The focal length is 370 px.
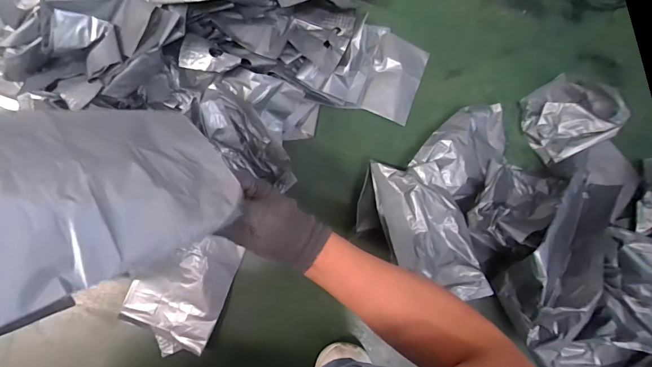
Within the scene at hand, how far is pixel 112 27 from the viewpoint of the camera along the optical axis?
1.636 ft

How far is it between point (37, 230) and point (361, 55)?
20.23 inches

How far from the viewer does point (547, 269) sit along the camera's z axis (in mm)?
529

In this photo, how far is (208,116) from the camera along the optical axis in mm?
466

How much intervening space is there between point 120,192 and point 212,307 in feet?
1.156

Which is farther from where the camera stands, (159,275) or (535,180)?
(535,180)

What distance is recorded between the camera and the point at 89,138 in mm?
291

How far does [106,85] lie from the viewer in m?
0.470

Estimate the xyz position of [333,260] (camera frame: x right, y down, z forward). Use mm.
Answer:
(8, 82, 397)

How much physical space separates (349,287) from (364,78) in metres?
0.365

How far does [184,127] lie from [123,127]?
0.204 ft

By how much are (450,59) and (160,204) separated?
0.566m

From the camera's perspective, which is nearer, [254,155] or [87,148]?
[87,148]

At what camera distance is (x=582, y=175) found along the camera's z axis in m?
0.624

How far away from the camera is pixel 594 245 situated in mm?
557

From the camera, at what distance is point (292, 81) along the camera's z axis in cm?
60.6

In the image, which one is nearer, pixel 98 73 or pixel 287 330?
pixel 98 73

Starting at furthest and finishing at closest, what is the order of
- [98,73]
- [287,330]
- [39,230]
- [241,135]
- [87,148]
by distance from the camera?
1. [287,330]
2. [241,135]
3. [98,73]
4. [87,148]
5. [39,230]

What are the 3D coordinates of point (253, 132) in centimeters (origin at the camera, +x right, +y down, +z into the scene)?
(-10.6, -7.4, 54.5)

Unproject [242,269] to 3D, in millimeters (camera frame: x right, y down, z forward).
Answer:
(-137, 142, 613)

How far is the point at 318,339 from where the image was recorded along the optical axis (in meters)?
0.609

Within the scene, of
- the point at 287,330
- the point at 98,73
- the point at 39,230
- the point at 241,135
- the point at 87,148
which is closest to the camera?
the point at 39,230

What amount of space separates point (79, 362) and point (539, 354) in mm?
699
